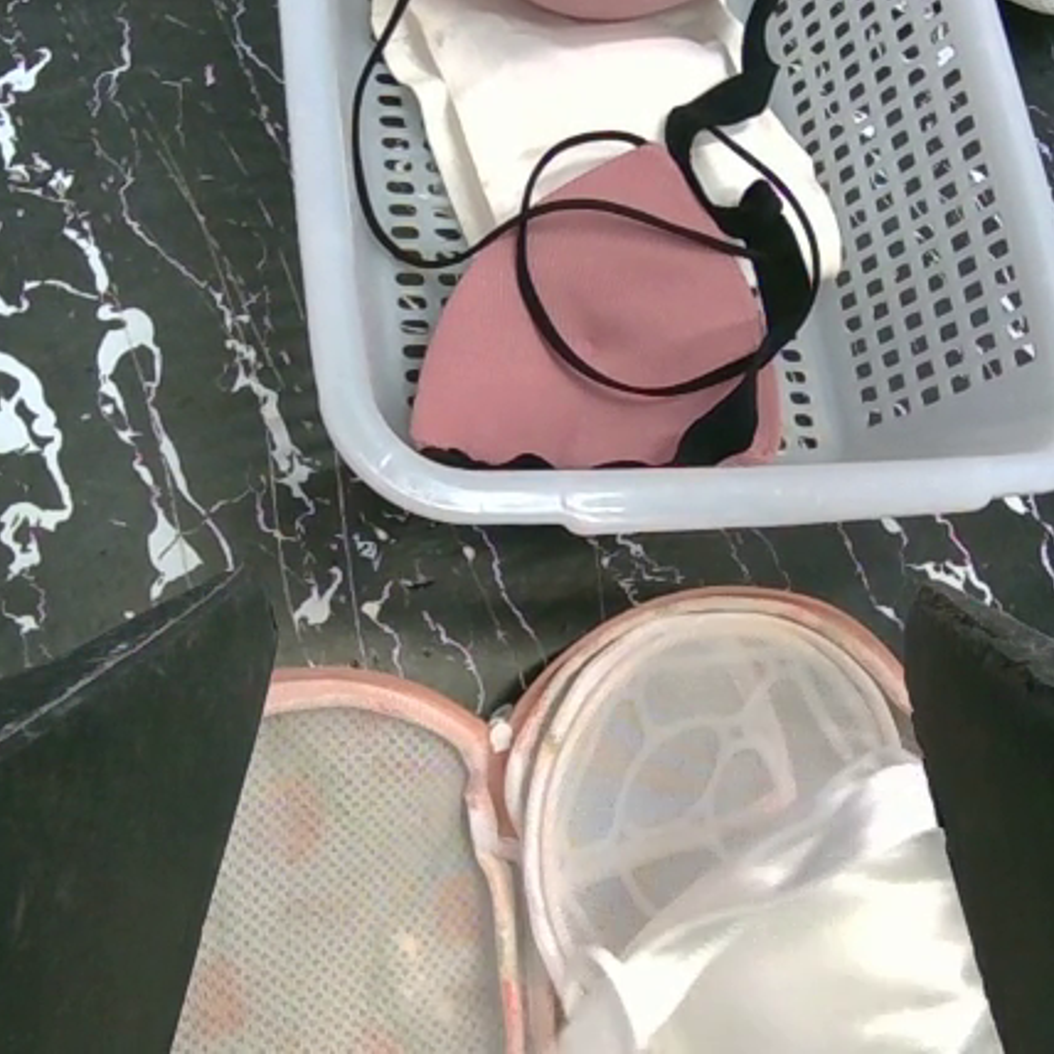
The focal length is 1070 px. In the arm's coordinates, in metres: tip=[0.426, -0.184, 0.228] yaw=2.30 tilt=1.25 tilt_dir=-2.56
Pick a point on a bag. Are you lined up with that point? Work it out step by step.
Bag: at (358, 858)
Going straight down, the gripper lands at: (342, 736)
Gap right in the image ≈ 0.011 m
Gap up in the image ≈ -0.034 m
Image right, in the arm's axes = (cos(yaw), sin(yaw)) = (cos(2.30), sin(2.30)) = (-0.666, 0.746)
Image up, in the arm's axes = (-sin(yaw), cos(yaw)) = (-0.746, -0.666)
Move = gap right × image right + gap up × image up = 0.011 × (-0.666, 0.746) + (-0.034) × (-0.746, -0.666) = (0.018, 0.031) m
Target = tip + move = (0.426, -0.184) + (0.018, 0.031) = (0.444, -0.153) m
Length of the move = √(0.018² + 0.031²) = 0.036 m
Lined up (within 0.02 m)? 0.036 ≥ 0.02, so no
